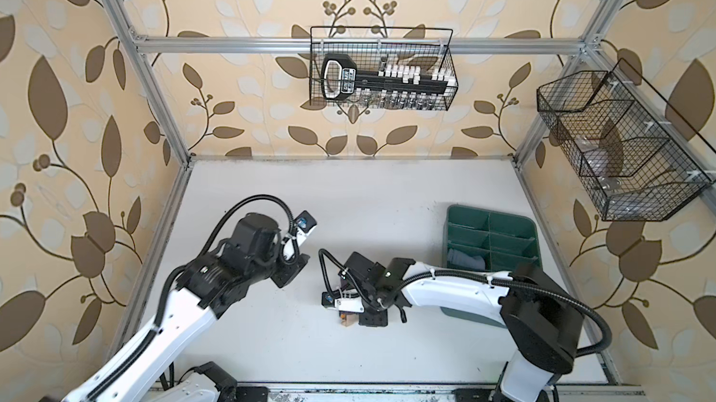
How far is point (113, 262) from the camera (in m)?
0.883
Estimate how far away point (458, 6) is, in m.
0.873
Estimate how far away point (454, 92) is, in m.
0.850
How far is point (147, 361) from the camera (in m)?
0.430
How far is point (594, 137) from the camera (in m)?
0.844
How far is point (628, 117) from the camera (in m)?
0.774
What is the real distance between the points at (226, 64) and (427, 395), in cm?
97.8
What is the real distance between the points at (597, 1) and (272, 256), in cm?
98.3
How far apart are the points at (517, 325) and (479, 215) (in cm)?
57.8
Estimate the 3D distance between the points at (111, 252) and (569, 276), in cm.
123.2
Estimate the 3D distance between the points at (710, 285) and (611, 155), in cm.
30.7
